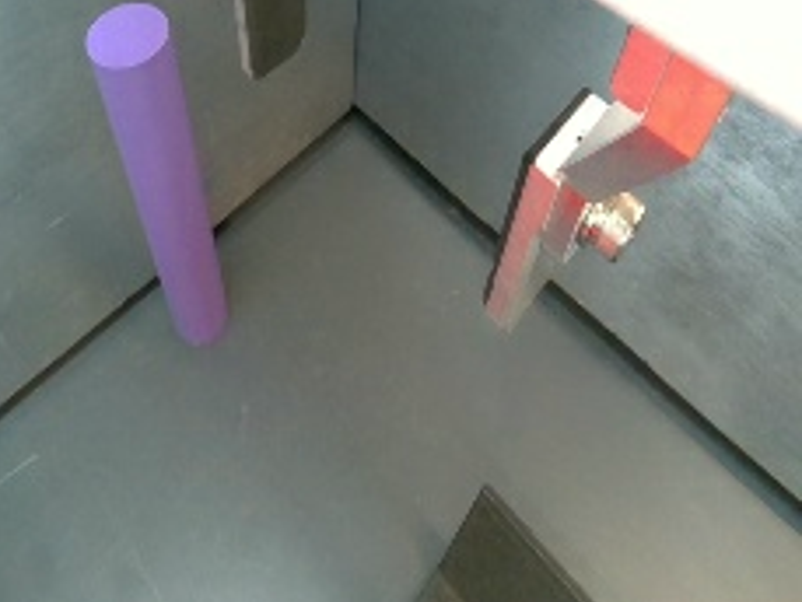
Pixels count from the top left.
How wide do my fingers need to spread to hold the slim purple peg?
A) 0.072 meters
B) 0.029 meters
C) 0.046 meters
B)

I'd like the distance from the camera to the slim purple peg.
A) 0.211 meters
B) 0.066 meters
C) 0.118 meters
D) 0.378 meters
A)

